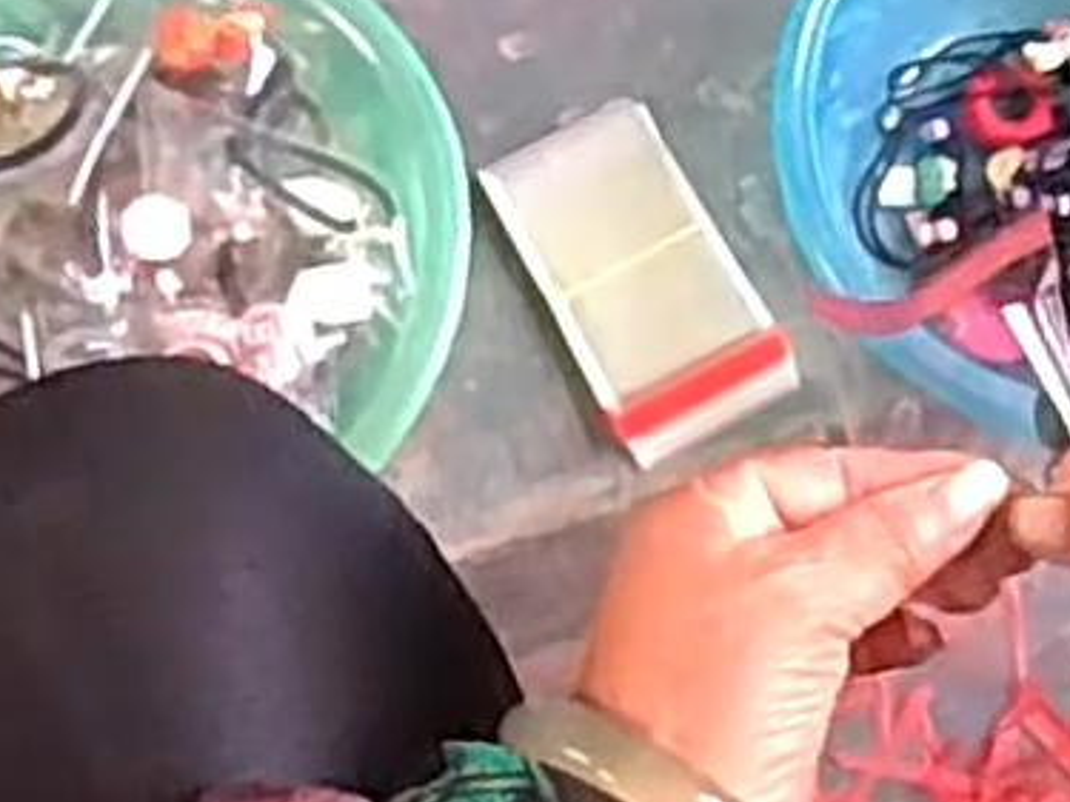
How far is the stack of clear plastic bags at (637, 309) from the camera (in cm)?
66.7
